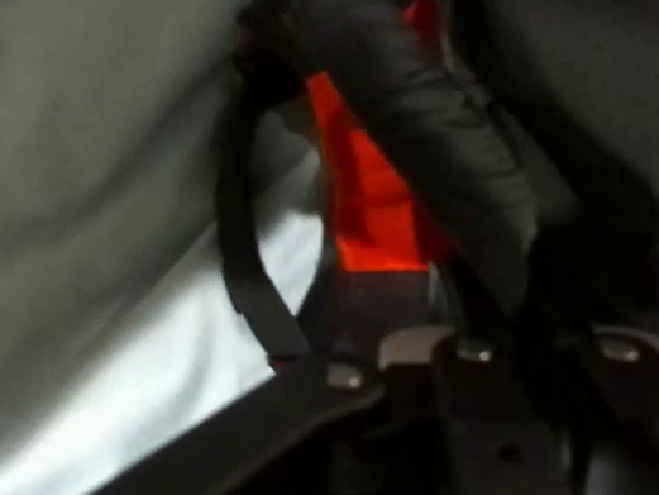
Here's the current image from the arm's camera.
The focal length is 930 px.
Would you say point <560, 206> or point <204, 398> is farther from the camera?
point <204, 398>

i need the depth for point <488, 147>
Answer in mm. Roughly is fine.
about 145 mm

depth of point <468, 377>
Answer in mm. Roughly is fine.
about 122 mm

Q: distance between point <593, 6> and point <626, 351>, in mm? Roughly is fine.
about 53 mm

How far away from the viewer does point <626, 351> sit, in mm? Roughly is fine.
about 130 mm

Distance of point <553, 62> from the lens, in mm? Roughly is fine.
about 143 mm

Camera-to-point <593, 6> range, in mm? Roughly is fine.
about 142 mm

